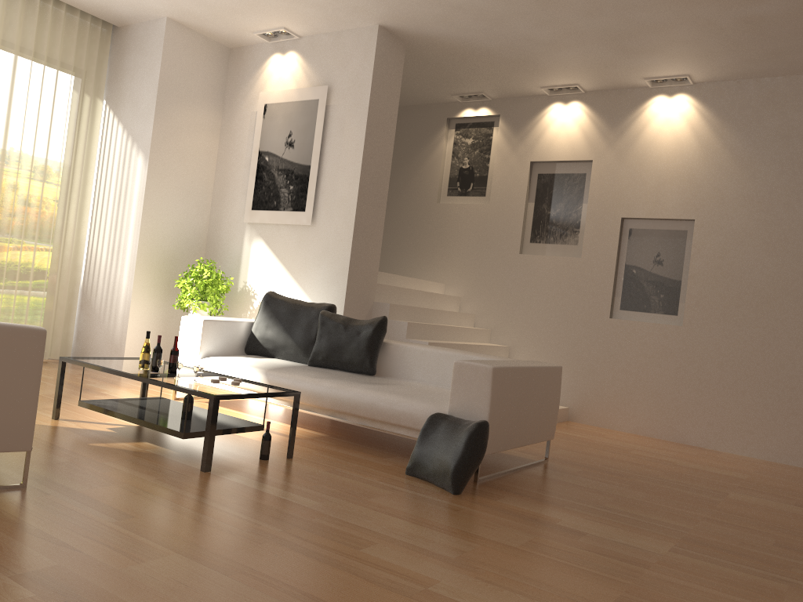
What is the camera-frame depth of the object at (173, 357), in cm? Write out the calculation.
Edges: (176, 336), (172, 374)
Real size across the view ≈ 25.6 cm
Size in the image = √((176 - 172)² + (374 - 336)²) = 38 px
Focal length ≈ 700 px
Distance = focal length · real size / size in the image = 700 · 25.6 / 38 = 471.6 cm
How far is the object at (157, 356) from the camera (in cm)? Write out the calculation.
Edges: (158, 335), (155, 372)
Real size across the view ≈ 24.8 cm
Size in the image = √((158 - 155)² + (372 - 335)²) = 37 px
Distance = focal length · real size / size in the image = 700 · 24.8 / 37 = 469.2 cm
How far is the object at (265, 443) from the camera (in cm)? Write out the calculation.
Edges: (268, 421), (264, 460)
Real size across the view ≈ 24.2 cm
Size in the image = √((268 - 264)² + (460 - 421)²) = 39 px
Distance = focal length · real size / size in the image = 700 · 24.2 / 39 = 434.4 cm
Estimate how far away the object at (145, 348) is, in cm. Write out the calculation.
Edges: (147, 331), (144, 370)
Real size across the view ≈ 26.5 cm
Size in the image = √((147 - 144)² + (370 - 331)²) = 39 px
Distance = focal length · real size / size in the image = 700 · 26.5 / 39 = 475.6 cm
